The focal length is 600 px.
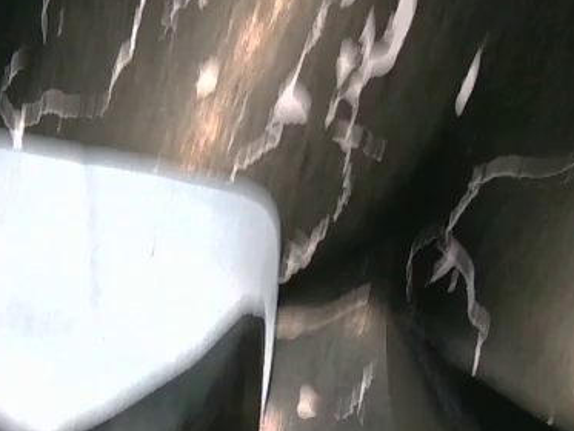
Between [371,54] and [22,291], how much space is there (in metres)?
0.12

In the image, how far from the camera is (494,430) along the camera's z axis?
0.214ft

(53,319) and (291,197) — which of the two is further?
(53,319)

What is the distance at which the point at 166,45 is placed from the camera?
0.14 meters

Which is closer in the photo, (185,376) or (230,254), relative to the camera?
(185,376)

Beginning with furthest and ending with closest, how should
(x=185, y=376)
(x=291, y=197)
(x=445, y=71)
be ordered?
(x=291, y=197)
(x=445, y=71)
(x=185, y=376)

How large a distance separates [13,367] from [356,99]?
0.14 meters

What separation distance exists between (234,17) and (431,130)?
5.1 centimetres

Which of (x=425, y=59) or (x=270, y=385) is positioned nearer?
(x=425, y=59)

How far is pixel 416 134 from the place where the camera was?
13.4cm

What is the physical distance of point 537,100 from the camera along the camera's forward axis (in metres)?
0.12

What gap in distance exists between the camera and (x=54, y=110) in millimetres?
158

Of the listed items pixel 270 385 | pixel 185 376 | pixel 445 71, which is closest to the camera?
pixel 185 376

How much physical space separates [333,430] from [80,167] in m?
0.10

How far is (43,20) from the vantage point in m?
0.15

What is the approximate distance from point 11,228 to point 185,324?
0.186 ft

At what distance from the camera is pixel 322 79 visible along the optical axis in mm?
135

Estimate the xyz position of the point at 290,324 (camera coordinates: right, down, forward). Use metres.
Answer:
(0.001, 0.029, 0.161)

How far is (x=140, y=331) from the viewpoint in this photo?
0.18m

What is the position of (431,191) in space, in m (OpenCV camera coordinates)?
(0.033, -0.005, 0.137)

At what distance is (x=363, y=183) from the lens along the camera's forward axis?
14.1 centimetres

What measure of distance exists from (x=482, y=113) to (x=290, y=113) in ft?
0.14

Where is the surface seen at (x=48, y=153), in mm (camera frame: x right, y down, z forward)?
(-63, -16, 164)
